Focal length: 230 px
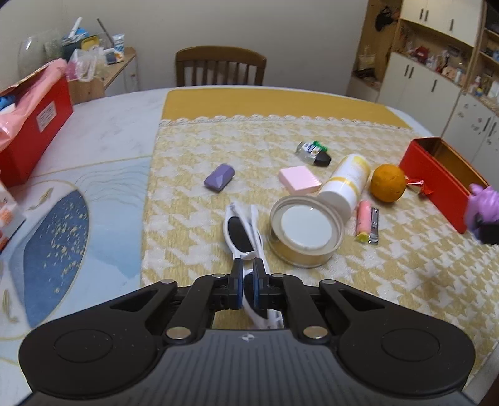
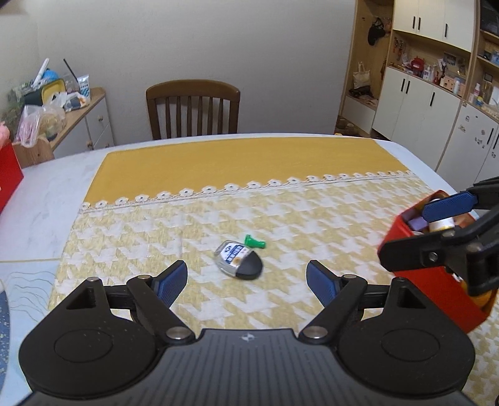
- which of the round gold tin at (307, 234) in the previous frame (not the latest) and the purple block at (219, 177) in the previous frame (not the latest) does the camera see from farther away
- the purple block
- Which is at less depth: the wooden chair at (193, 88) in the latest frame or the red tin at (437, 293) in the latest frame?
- the red tin
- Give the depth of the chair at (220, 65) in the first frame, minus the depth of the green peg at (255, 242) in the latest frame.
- 734 mm
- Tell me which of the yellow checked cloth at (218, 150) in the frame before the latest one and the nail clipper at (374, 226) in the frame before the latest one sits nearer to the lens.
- the nail clipper
